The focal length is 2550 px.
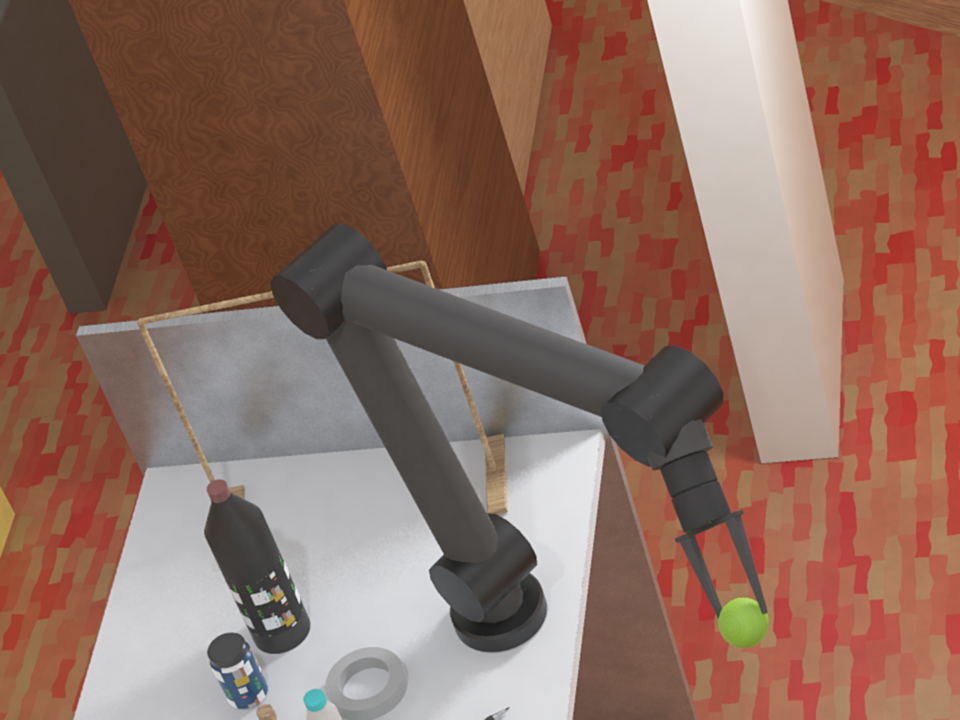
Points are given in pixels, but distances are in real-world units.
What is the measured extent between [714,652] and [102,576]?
1.280m

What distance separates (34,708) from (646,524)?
1211 millimetres

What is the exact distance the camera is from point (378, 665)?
364.4cm

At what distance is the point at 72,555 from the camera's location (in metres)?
5.124

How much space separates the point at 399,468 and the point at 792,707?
1.228 m

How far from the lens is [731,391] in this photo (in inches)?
196.95

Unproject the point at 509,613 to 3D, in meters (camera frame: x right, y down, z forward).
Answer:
(0.042, 0.358, 3.608)

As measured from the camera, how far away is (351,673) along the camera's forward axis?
3647 mm

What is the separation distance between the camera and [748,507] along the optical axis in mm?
4769

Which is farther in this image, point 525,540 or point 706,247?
point 706,247

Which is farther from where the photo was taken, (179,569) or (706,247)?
(706,247)

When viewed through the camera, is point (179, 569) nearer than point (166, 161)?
Yes

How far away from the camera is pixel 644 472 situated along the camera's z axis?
16.079 ft

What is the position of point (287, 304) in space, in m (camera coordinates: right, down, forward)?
(-0.251, -0.072, 3.328)

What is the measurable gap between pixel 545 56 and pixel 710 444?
9.537 ft

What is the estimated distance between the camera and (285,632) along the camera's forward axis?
369.2 cm

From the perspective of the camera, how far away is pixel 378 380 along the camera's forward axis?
3.370 m
